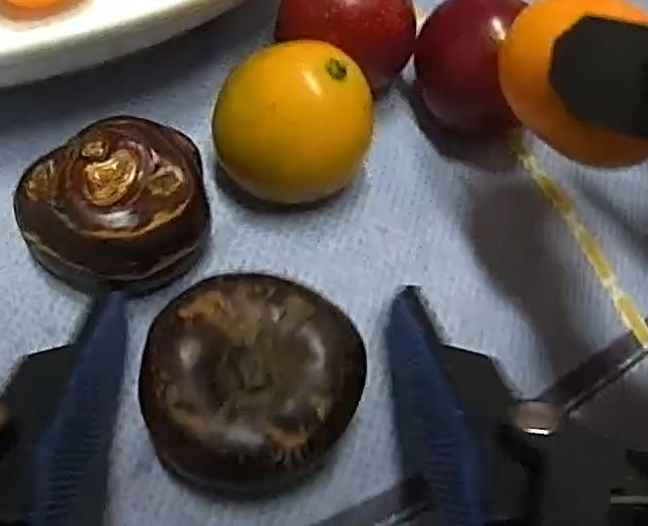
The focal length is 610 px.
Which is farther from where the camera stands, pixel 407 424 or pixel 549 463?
pixel 407 424

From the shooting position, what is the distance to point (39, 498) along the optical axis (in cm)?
6.8

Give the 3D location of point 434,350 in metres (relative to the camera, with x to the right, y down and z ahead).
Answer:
(0.019, 0.016, 0.105)

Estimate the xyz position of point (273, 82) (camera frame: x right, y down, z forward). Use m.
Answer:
(-0.010, -0.038, 0.123)

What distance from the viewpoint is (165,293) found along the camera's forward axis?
0.430 feet

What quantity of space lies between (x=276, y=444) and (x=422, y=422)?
0.086 feet

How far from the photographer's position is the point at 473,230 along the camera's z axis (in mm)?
149

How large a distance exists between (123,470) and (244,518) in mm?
26

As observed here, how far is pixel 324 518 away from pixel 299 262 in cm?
5.8

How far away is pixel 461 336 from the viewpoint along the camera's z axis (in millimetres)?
135

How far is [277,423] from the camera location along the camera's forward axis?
10.0cm

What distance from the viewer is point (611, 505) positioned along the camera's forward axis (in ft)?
0.243

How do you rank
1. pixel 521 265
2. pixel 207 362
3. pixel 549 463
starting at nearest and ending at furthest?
pixel 549 463 → pixel 207 362 → pixel 521 265

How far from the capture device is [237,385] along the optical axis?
99mm

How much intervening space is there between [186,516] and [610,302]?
111 mm

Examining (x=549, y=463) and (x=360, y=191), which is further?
(x=360, y=191)

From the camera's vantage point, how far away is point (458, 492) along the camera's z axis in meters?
0.081

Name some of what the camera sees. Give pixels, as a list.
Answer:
- dark water chestnut (253, 382)
